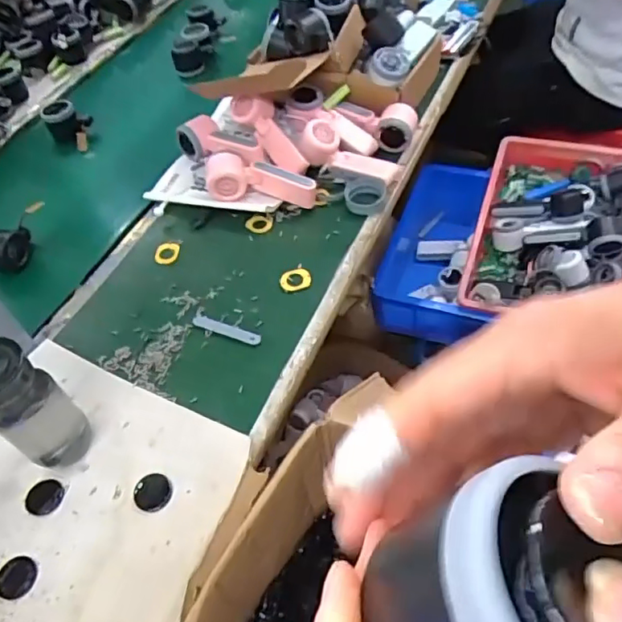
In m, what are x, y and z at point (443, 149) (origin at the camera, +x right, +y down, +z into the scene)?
(0.389, -0.472, 1.662)

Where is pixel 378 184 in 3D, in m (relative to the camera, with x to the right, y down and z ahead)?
(0.099, -0.187, 0.840)

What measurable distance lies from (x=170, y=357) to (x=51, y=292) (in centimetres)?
32.7

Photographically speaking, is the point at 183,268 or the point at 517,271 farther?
the point at 517,271

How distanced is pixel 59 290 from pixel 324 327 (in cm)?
46.7

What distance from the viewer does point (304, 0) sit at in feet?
2.974

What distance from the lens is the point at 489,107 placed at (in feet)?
4.436

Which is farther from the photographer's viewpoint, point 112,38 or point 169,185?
point 112,38

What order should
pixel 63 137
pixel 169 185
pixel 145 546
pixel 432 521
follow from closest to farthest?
pixel 432 521
pixel 145 546
pixel 169 185
pixel 63 137

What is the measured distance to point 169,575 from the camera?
0.526m

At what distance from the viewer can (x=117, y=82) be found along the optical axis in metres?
1.263

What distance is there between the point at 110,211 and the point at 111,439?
0.845 meters

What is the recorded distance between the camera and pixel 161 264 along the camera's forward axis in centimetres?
79.6

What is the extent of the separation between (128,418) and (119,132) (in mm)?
870

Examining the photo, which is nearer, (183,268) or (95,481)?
(95,481)

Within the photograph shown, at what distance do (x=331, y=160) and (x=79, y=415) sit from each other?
0.516m

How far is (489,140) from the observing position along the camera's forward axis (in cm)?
145.2

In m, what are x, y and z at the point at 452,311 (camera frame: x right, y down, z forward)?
(0.262, 0.001, 1.055)

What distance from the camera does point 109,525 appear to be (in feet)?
1.841

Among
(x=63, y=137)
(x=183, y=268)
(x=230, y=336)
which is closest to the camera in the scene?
(x=230, y=336)

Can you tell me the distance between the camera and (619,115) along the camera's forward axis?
1.306 m

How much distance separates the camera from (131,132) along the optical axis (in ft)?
4.296

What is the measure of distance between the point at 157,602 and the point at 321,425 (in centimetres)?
23.3
